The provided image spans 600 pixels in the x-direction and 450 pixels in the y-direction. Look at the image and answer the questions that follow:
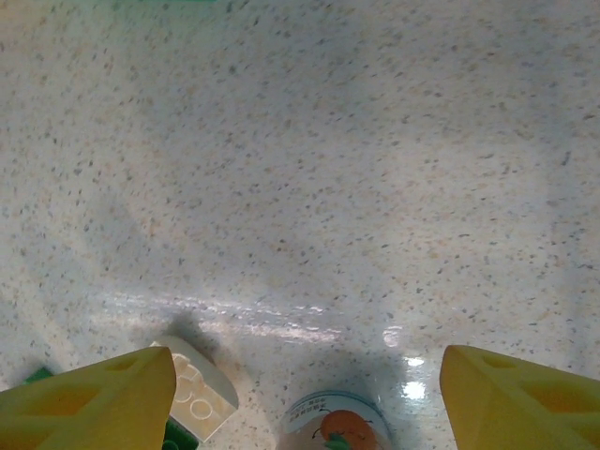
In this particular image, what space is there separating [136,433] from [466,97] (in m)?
0.209

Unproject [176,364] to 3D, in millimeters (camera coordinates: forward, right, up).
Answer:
(218, -74, -81)

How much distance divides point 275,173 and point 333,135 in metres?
0.039

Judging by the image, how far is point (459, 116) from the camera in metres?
0.201

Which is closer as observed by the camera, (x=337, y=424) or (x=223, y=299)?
(x=337, y=424)

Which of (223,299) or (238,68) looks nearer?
(238,68)

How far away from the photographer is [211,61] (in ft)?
0.662

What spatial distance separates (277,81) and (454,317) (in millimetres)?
174

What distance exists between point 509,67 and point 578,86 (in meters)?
0.039

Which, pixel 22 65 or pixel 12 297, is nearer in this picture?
pixel 22 65

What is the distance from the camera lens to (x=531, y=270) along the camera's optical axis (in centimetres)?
21.5

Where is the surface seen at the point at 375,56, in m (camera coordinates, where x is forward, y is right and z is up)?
(0.197, 0.040, 0.093)

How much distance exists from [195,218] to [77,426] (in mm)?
167

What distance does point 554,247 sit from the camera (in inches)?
8.34

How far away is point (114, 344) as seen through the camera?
0.777 ft

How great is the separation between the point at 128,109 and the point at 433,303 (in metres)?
0.212

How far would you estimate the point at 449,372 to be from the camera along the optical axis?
0.292ft

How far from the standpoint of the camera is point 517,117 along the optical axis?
0.200 metres

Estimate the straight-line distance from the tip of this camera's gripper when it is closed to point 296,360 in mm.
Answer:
148

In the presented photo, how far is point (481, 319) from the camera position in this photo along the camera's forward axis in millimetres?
222

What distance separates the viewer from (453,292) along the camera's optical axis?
220 mm

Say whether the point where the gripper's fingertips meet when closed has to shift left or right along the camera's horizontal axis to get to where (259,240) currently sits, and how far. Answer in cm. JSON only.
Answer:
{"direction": "left", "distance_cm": 2.6}

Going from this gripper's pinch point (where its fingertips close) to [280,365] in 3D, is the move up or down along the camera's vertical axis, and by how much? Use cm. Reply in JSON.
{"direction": "down", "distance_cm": 5.2}

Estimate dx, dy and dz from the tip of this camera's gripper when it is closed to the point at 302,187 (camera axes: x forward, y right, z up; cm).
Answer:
(11.9, -0.1, 5.8)

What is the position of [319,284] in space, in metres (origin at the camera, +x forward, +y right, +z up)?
(0.223, 0.011, -0.034)
